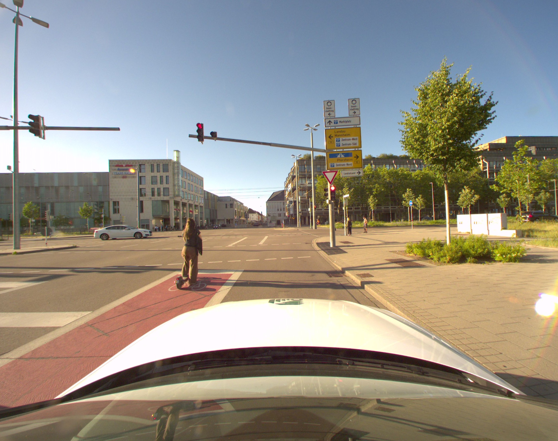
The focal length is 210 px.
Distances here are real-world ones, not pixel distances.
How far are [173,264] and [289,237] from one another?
1129 centimetres

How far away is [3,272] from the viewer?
257 inches

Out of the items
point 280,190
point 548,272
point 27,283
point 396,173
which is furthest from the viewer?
point 396,173

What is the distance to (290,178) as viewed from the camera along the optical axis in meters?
69.7

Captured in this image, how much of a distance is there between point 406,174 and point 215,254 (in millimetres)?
61332

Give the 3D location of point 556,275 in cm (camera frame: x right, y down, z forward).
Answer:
(577, 118, 441)

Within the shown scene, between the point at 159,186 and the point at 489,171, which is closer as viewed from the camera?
the point at 159,186

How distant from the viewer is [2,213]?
190 feet

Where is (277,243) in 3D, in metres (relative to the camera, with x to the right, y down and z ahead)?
(-0.38, 1.56, 13.64)

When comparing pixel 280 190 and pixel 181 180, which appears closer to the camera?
pixel 280 190

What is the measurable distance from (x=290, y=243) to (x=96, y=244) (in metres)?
15.2

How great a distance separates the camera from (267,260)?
8.02 m

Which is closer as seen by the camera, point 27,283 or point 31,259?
point 27,283

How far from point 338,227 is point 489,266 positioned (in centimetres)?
2419

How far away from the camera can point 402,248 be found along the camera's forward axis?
30.1 ft

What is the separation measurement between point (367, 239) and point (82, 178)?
7915 cm

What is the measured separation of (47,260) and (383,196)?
62.3 meters

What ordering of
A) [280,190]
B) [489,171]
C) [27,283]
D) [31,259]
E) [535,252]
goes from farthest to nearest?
1. [489,171]
2. [280,190]
3. [31,259]
4. [535,252]
5. [27,283]

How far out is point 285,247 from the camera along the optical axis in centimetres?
1159

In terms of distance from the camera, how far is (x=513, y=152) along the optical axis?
17880 millimetres

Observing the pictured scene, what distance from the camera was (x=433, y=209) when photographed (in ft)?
210

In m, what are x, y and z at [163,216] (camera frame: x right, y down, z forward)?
(-36.31, -0.72, 63.28)

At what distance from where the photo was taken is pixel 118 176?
6049 centimetres
